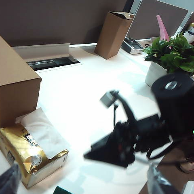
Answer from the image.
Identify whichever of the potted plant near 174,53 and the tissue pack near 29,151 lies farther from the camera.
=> the potted plant
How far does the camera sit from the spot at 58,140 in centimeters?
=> 45.6 centimeters
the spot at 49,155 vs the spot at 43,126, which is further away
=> the spot at 43,126
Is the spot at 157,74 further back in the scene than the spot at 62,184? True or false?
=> true
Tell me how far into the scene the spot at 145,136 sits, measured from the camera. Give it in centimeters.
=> 31.3 centimeters
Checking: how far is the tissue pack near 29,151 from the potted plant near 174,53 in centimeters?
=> 75.3 centimeters
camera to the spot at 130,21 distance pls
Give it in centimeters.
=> 103.8 centimeters
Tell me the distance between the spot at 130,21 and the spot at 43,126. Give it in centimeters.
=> 83.1 centimeters
